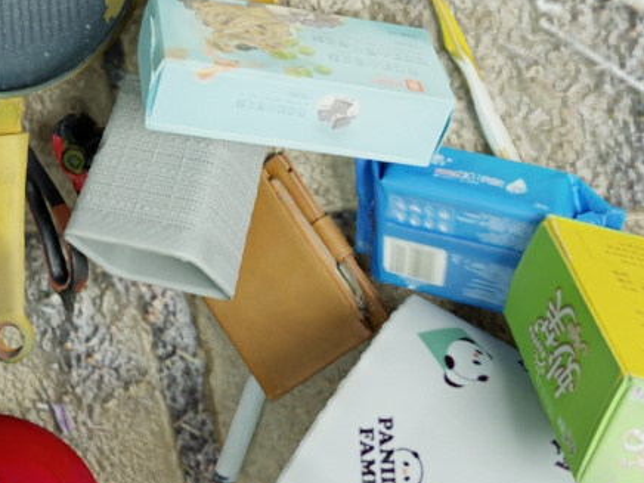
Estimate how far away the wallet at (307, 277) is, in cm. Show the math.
Edge pixels: (263, 167), (373, 335)
Real size ≈ 13.0 cm
Size in the image = sqrt((373 - 263)^2 + (335 - 167)^2) = 201 px
Focal length ≈ 1360 px
Depth = focal length * real size / size in the image = 1360 * 13.0 / 201 = 88.0 cm
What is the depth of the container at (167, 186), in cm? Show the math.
Edge pixels: (137, 76), (72, 244)
Real size ≈ 11.1 cm
Size in the image = sqrt((137 - 72)^2 + (244 - 76)^2) = 180 px
Depth = focal length * real size / size in the image = 1360 * 11.1 / 180 = 83.9 cm
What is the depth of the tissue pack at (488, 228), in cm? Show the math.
Edge pixels: (354, 167), (624, 224)
Real size ≈ 16.5 cm
Size in the image = sqrt((624 - 354)^2 + (224 - 167)^2) = 276 px
Depth = focal length * real size / size in the image = 1360 * 16.5 / 276 = 81.3 cm
